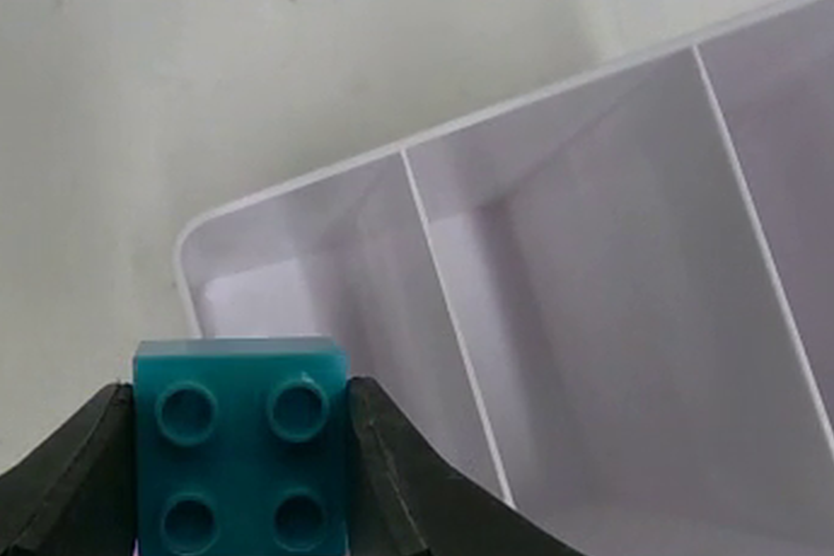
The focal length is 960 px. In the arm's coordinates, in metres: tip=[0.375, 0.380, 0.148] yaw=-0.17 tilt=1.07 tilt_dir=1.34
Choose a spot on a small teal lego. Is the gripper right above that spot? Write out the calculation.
Small teal lego: at (242, 417)
Going straight down, the gripper lands at: (244, 403)
Offset right in the picture ~ -0.001 m
Offset up in the picture ~ -0.003 m
Picture right, in the arm's axes = (cos(yaw), sin(yaw)) = (cos(-0.17), sin(-0.17)) = (0.986, -0.169)
Picture up, in the arm's axes = (-sin(yaw), cos(yaw)) = (0.169, 0.986)
Move = offset right * picture right + offset up * picture up = -0.001 * (0.986, -0.169) + (-0.003) * (0.169, 0.986) = (-0.001, -0.003) m
Target = tip + move = (0.375, 0.380) + (-0.001, -0.003) = (0.374, 0.377) m
Distance to move = sqrt((-0.001)**2 + (-0.003)**2) = 0.003 m
Lined up (within 0.02 m)? 0.003 < 0.02, so yes
